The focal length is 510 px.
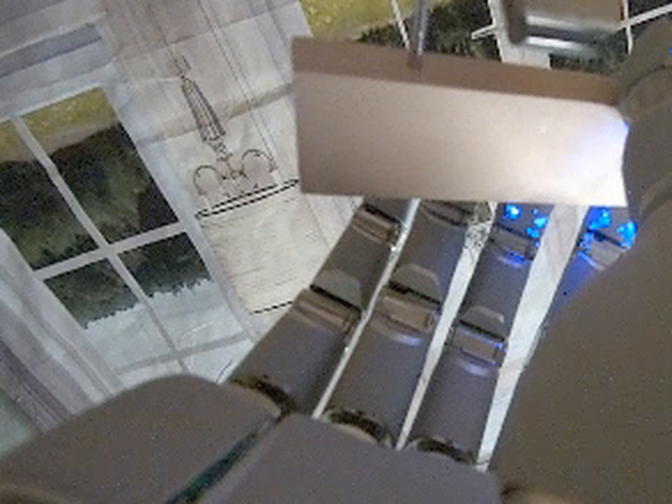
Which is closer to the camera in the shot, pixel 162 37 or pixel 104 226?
pixel 162 37

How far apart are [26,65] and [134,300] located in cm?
21.2

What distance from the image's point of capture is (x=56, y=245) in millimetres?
624

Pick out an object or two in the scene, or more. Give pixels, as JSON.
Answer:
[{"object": "wooden hanger", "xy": [470, 130]}]

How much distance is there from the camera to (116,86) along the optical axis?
546mm

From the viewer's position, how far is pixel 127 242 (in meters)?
0.61

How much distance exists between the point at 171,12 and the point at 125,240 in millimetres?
212

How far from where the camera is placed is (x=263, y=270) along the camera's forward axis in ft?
1.92

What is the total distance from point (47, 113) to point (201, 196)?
13.4cm

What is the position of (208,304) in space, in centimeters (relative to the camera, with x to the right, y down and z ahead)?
(-12.8, 5.7, 61.7)

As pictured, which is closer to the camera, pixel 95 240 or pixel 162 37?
pixel 162 37

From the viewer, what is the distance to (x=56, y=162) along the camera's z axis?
587 millimetres

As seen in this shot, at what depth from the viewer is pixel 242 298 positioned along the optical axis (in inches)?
23.76

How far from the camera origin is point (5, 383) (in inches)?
27.97

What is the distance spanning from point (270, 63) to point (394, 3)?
11.9 centimetres

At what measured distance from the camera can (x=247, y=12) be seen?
0.49 metres

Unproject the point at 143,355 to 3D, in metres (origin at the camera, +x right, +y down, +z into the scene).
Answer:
(-0.206, 0.114, 0.665)
